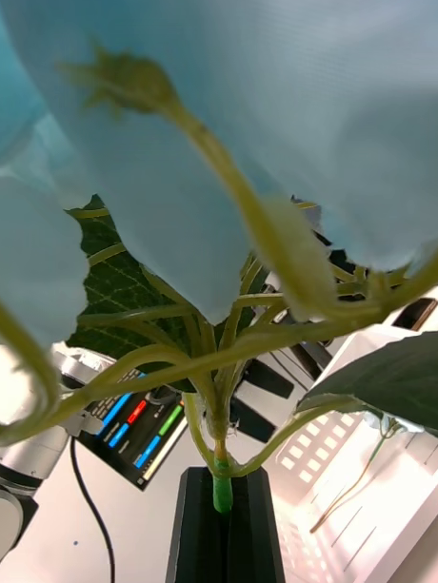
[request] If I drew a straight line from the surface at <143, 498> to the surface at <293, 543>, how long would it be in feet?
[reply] 6.4 feet.
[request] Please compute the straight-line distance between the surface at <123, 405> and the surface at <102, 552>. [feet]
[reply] 4.0 feet.
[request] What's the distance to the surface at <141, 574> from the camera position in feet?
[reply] 7.4 feet.
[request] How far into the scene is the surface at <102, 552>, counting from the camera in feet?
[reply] 7.4 feet.
